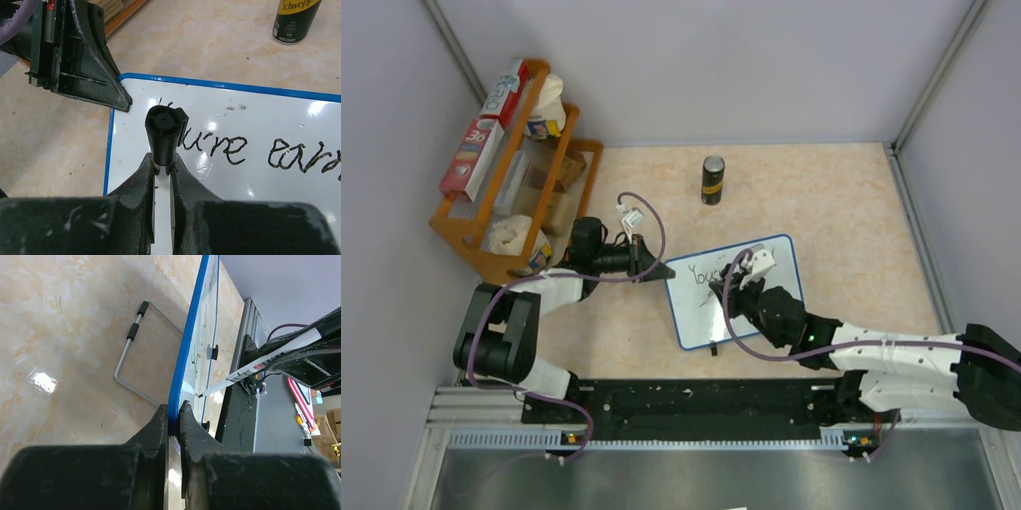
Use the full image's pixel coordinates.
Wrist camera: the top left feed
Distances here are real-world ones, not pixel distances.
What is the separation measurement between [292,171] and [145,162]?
0.406 feet

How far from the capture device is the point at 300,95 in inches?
6.43

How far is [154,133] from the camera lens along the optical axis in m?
0.071

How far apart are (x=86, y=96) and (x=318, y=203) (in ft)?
0.789

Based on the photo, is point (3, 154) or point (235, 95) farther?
point (3, 154)

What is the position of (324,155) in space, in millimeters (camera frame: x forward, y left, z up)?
(160, -120, -21)

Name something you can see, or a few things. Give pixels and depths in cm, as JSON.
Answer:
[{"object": "black cap", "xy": [165, 127], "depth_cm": 7.1}]

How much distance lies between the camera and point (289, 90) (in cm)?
16.6

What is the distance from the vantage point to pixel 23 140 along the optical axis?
406mm

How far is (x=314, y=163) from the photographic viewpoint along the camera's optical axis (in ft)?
0.536

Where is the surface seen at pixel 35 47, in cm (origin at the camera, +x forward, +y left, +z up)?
(20.3, 13.2, 8.1)

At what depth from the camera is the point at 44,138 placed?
0.396 meters

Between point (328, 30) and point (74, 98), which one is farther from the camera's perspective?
point (328, 30)

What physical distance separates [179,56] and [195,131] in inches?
10.28

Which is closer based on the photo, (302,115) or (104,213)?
(104,213)

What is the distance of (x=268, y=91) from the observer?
0.172 meters

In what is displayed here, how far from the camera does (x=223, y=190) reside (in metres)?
0.194

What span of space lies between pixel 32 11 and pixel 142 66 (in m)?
0.300
